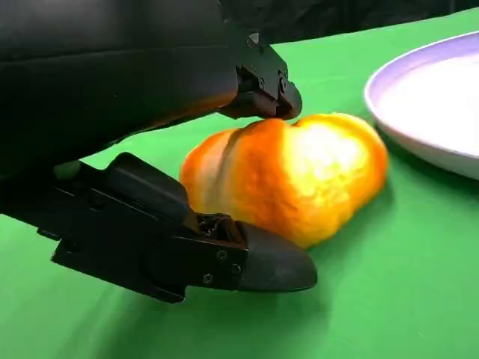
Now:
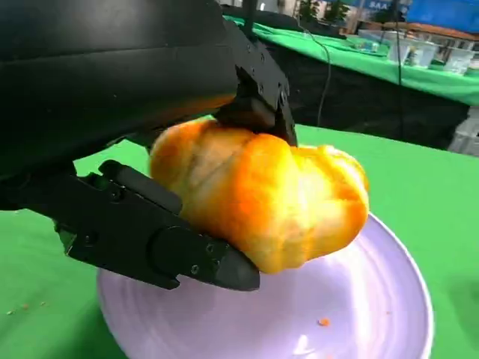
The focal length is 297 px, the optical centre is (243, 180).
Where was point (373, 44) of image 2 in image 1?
out of view
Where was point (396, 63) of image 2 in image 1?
out of view
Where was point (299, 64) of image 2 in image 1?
out of view
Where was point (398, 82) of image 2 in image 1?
out of view
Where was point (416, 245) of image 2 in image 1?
out of view
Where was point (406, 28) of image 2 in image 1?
out of view
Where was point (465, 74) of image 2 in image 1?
out of view
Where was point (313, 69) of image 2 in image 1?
out of view
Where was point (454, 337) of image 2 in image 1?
out of view
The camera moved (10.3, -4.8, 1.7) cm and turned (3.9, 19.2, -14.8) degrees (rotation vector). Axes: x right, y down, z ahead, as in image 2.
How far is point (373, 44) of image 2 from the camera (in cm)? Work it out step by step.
Same point in image 1: out of view, so can't triangulate
Estimated depth ≈ 100.1 cm
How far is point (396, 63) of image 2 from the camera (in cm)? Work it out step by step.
Same point in image 1: out of view, so can't triangulate
Estimated depth ≈ 75.9 cm
